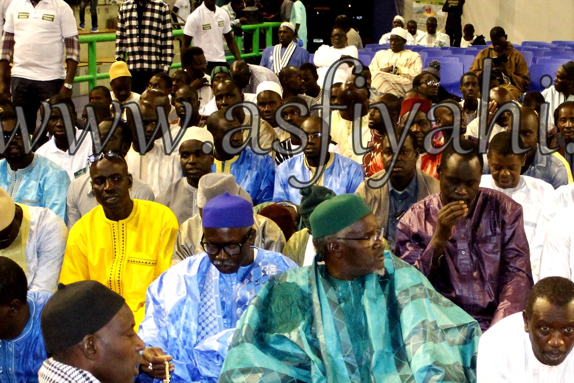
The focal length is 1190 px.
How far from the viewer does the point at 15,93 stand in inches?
364

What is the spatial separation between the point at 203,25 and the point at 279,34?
2834mm

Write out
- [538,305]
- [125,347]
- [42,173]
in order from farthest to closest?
[42,173]
[538,305]
[125,347]

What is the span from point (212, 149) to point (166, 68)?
516 centimetres

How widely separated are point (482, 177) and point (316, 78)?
460cm

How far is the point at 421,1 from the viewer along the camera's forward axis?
23580mm

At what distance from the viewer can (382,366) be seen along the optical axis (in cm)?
437

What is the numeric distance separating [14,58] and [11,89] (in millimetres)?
240

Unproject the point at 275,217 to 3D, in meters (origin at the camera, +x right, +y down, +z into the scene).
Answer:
(-0.06, 0.13, 5.96)

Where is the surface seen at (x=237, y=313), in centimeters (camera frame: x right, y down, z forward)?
(-20, 49, 476)

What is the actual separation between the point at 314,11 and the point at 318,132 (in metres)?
17.8

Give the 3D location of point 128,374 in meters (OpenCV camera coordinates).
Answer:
(-0.37, 0.43, 2.79)

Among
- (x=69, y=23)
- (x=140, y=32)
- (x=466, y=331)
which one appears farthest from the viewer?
(x=140, y=32)

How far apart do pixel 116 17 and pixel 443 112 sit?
1256cm

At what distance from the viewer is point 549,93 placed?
34.9 feet

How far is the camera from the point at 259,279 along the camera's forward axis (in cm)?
481

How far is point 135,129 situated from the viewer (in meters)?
7.22

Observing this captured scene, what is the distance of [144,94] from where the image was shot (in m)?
8.23

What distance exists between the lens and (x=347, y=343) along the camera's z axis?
172 inches

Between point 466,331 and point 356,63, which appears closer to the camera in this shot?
point 466,331

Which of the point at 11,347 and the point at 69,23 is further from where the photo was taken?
the point at 69,23

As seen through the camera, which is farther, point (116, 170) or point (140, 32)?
point (140, 32)

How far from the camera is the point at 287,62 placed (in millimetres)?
13083
